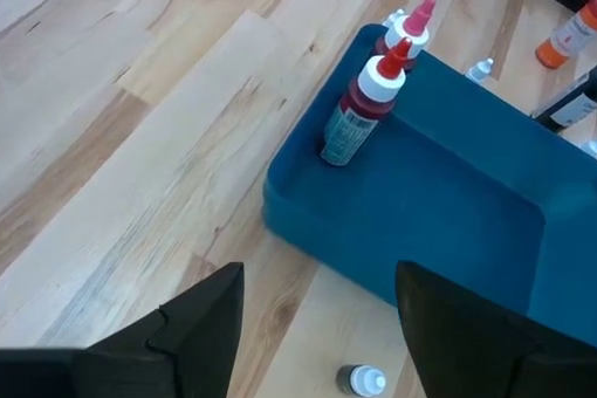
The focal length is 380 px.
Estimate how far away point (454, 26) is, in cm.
44.4
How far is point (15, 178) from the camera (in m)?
0.26
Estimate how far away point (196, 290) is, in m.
0.09
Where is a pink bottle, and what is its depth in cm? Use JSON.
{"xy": [409, 25], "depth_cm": 25.9}
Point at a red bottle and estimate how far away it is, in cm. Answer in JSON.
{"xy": [368, 101], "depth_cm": 25.1}
